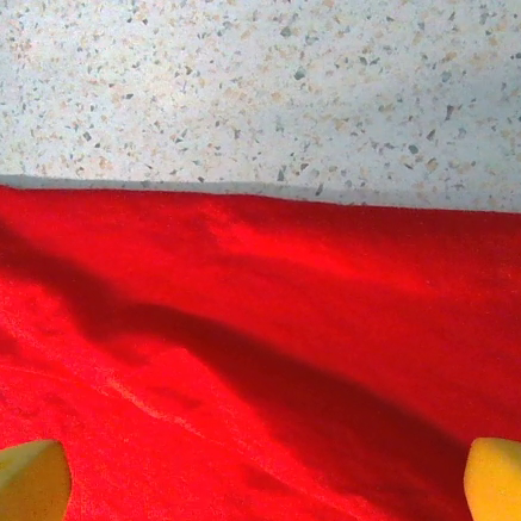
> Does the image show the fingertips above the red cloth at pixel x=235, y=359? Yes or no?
No.
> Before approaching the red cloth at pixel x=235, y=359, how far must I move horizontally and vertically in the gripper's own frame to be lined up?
Left: 1.1 centimeters; down: 2.7 centimeters.
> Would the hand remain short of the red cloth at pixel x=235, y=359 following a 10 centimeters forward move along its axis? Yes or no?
No.
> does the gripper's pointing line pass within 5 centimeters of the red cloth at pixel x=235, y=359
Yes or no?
Yes.
